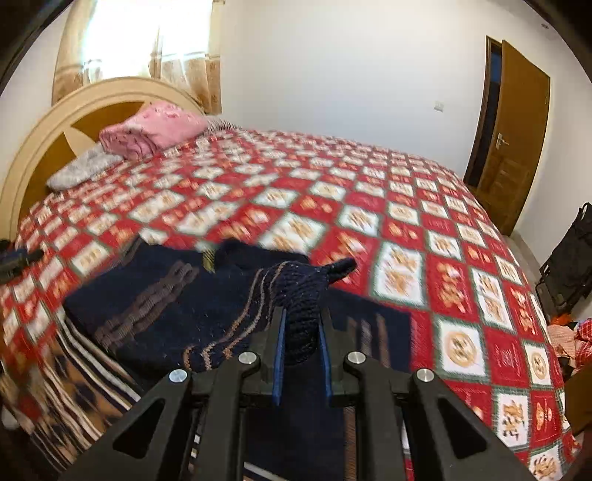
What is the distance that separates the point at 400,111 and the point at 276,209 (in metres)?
1.929

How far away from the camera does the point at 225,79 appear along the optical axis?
1.650 meters

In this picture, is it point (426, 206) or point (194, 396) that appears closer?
point (194, 396)

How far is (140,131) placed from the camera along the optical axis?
81.5 centimetres

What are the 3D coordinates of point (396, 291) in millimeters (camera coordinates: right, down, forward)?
(144, 53, 309)

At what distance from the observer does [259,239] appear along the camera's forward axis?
385 mm

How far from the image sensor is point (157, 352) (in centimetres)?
17.9

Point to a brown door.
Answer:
(514, 133)

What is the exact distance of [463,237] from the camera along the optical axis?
43.6cm

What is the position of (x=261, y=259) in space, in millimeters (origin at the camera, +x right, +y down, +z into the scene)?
(-52, 7, 316)

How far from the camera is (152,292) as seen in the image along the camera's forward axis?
240 mm

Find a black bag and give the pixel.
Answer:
(570,259)

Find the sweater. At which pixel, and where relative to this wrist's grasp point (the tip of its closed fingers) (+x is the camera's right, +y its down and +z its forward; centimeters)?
(167, 296), offset (-16.0, 1.4, 11.0)

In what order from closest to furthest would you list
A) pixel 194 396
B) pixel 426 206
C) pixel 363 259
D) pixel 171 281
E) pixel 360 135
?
pixel 194 396 → pixel 171 281 → pixel 363 259 → pixel 426 206 → pixel 360 135

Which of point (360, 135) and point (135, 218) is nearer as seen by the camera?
point (135, 218)

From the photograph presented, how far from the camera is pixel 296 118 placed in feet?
6.100

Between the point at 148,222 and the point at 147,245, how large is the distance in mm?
144

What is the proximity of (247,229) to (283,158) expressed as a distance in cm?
49.0

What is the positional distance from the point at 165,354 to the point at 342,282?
0.803ft

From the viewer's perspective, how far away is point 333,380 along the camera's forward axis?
67 mm
